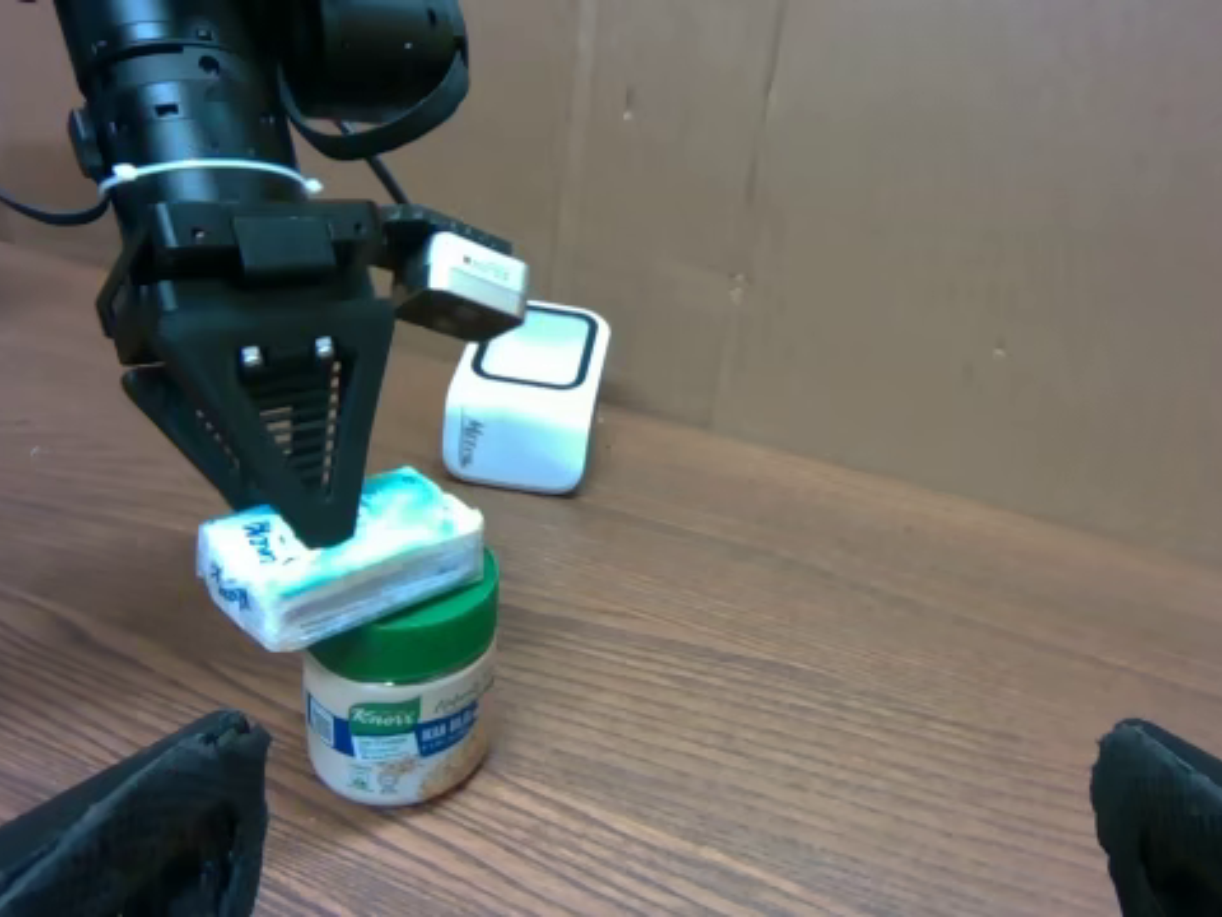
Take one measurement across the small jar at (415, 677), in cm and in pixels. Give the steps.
Physical span: about 6.0 cm
Edge pixels: (304, 677), (490, 677)
Span in pixels = 490 - 304 = 186 px
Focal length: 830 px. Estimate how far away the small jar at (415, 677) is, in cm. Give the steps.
Depth = focal length * physical span / span in pixels = 830 * 6.0 / 186 = 26.8 cm
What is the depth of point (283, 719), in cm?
32.7
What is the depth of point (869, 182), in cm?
56.4
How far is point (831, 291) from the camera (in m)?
0.598
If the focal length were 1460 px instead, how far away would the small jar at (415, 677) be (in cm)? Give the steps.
Depth = focal length * physical span / span in pixels = 1460 * 6.0 / 186 = 47.1 cm
